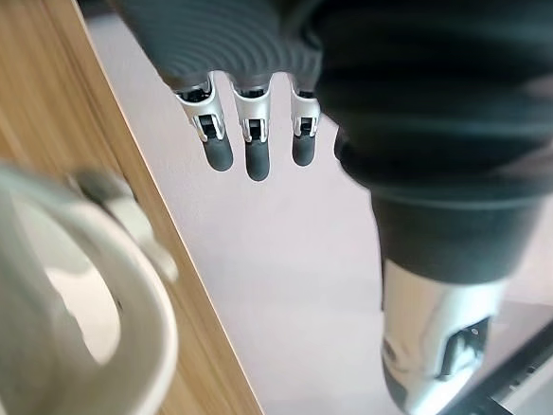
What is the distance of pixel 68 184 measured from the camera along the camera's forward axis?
0.123m

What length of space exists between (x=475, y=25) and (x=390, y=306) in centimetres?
5.1

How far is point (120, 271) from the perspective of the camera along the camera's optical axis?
0.114 metres

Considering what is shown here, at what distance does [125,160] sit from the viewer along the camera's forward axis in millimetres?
131

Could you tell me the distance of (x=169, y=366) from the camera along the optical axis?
4.82 inches

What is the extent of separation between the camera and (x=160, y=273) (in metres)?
0.140

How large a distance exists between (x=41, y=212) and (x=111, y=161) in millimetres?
34

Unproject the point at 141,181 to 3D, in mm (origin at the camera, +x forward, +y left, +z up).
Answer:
(135, 64, 12)

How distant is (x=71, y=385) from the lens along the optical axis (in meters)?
0.115

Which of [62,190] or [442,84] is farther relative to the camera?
[62,190]

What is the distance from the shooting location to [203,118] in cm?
12.5

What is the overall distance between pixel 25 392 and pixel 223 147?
5.25 inches

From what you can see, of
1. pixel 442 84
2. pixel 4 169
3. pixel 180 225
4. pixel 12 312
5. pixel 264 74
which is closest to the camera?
pixel 442 84

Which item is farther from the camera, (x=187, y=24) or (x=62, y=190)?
(x=62, y=190)

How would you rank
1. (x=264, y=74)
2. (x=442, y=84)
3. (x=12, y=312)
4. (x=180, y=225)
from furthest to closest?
(x=180, y=225), (x=12, y=312), (x=264, y=74), (x=442, y=84)

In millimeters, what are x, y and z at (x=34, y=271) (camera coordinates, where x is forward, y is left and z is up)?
(114, 97, -26)

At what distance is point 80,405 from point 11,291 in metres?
0.052

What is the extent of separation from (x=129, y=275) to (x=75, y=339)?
0.129ft

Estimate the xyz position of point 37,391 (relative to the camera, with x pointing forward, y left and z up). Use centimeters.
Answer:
(10.9, 9.3, -7.2)

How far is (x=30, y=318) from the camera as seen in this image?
4.46 inches

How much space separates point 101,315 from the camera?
12.5 centimetres

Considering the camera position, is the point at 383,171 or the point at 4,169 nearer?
the point at 383,171

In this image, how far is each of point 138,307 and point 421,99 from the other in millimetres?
128
